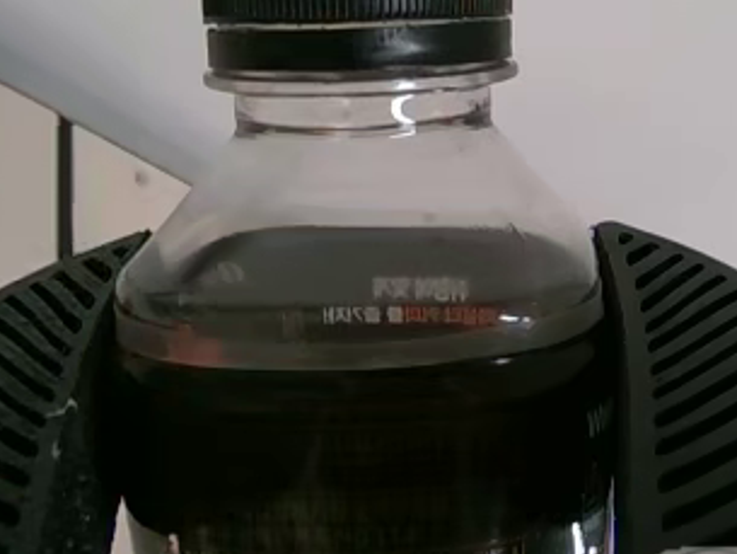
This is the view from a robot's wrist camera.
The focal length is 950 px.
> Looking at this photo, would you say the point at (373, 141) is nearer to the camera than the point at (107, 18)?
A) No
B) Yes
B)
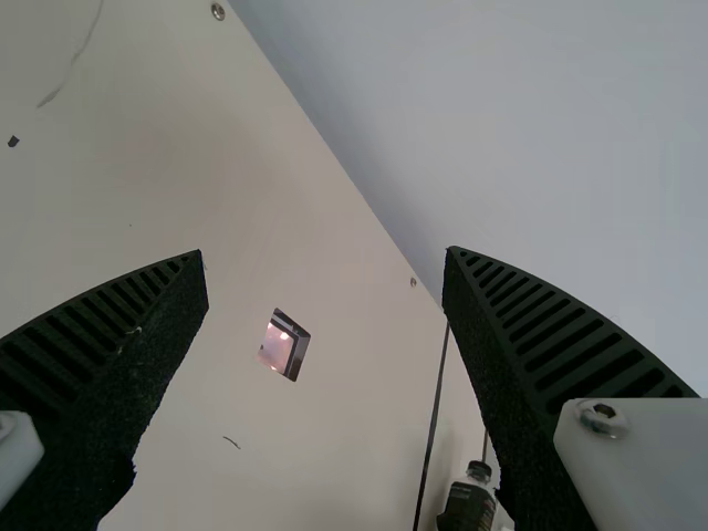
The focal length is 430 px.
> Looking at this photo, would you say the point at (696, 377) is nearer to the camera than the point at (566, 129)?
A) No
B) Yes
A)
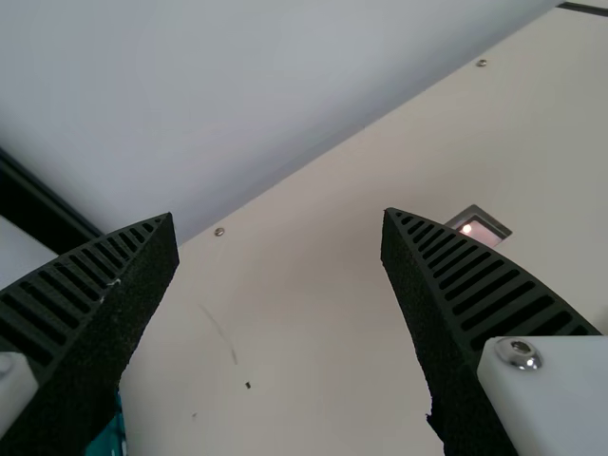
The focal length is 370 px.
> Looking at this photo, would you say the point at (599, 148) is nearer to the camera than the point at (399, 80)?
A) Yes
B) No
A)
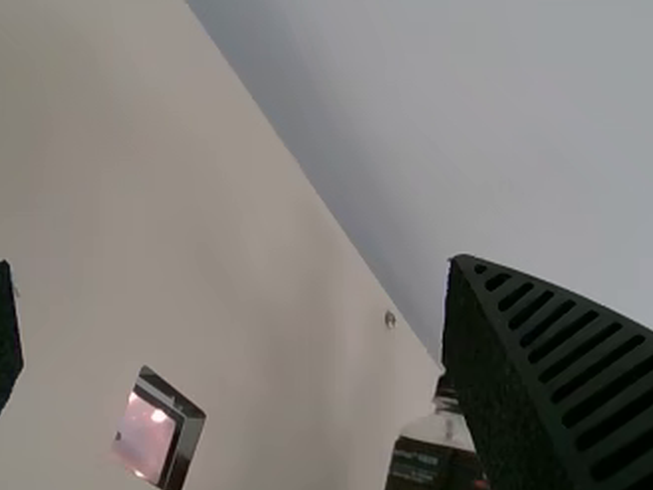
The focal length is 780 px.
> Looking at this photo, would you say the point at (616, 215) is nearer to the camera than the point at (239, 367)?
A) Yes
B) No
B)
